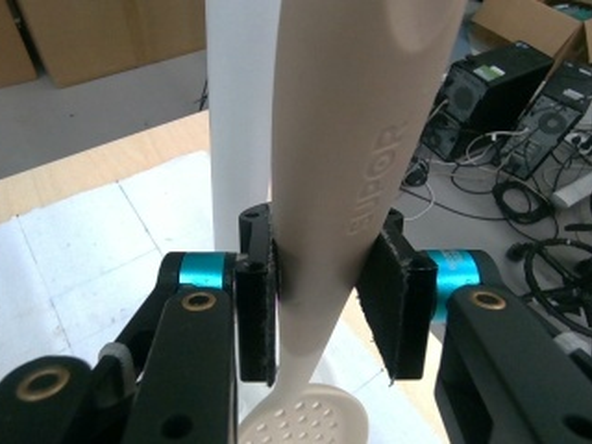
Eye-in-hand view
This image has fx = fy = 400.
Can you tell me whether the spoon handle at [365, 139] or the point at [58, 76] is closer to the camera?
Answer: The spoon handle at [365, 139]
Can you tell me whether the point at [10, 110] or the point at [232, 283] is closer to the camera?
Answer: The point at [232, 283]
Can you tell me whether the point at [113, 71] or the point at [456, 283] is closer to the camera?
Answer: The point at [456, 283]
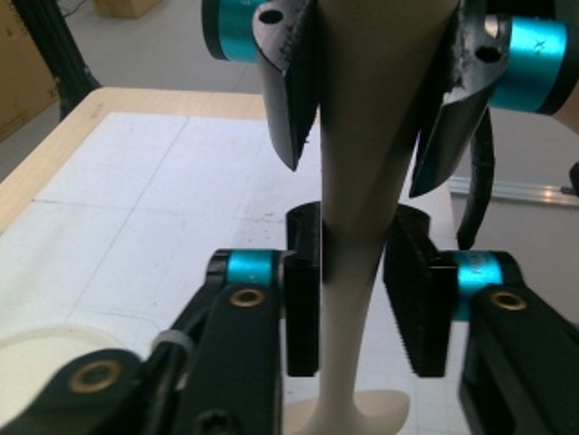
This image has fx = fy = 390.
Can you tell me whether the point at [154, 140] or the handle at [351, 263] is closer to the camera?
Answer: The handle at [351, 263]
Can you tell me whether the point at [366, 127] or the point at [132, 191] is closer to the camera?
Answer: The point at [366, 127]
Can you tell me whether the point at [47, 220] or the point at [449, 145] is closer to the camera?
Answer: The point at [449, 145]
